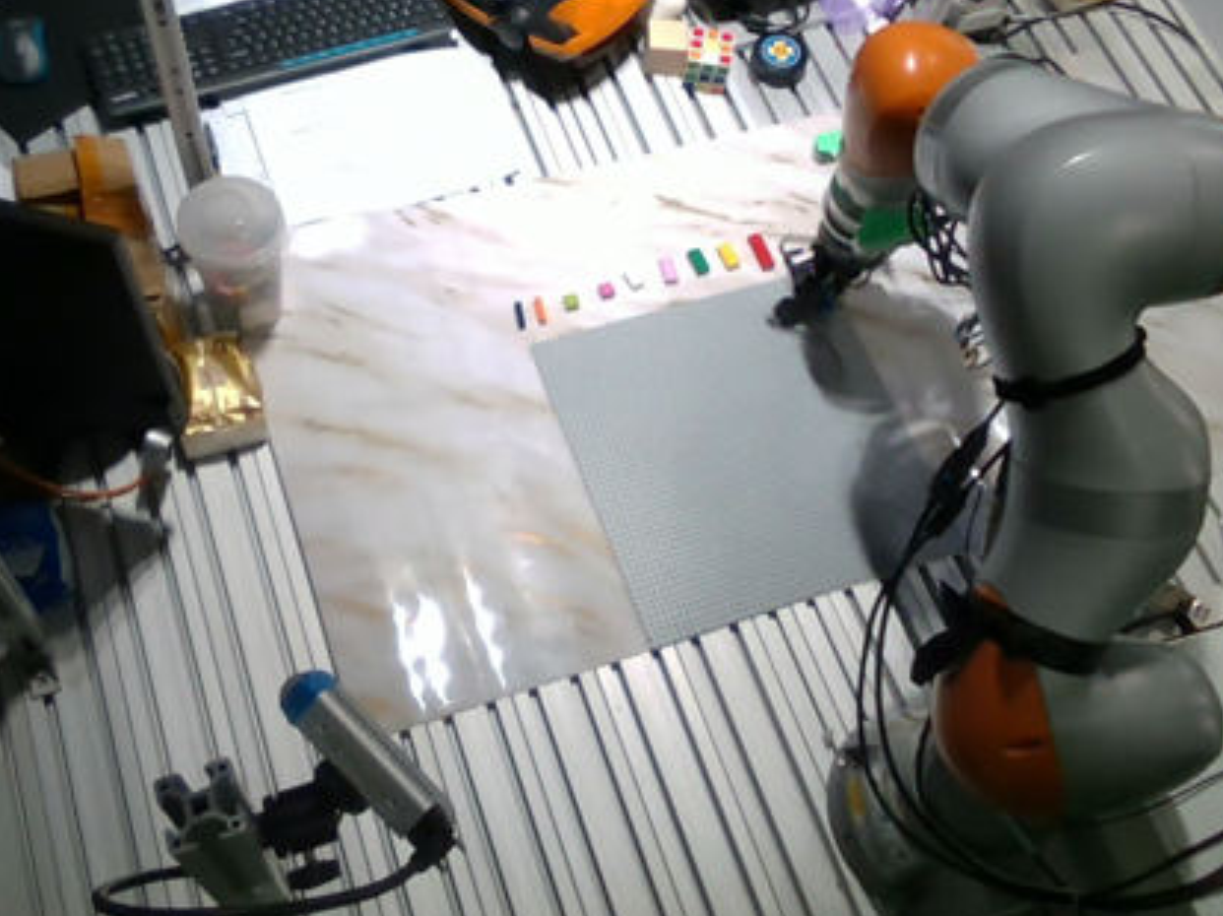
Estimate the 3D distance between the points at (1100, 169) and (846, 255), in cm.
61.7
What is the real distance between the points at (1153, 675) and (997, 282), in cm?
32.8
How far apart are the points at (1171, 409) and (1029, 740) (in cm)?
25.3
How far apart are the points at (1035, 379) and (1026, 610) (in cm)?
16.6
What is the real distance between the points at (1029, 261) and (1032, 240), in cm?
1.4
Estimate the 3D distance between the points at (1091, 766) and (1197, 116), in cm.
45.3
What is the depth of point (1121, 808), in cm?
96.6
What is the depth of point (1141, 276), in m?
0.867
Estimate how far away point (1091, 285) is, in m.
0.866
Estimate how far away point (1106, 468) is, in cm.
90.9
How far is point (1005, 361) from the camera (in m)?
0.934
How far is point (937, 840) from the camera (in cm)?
115.9
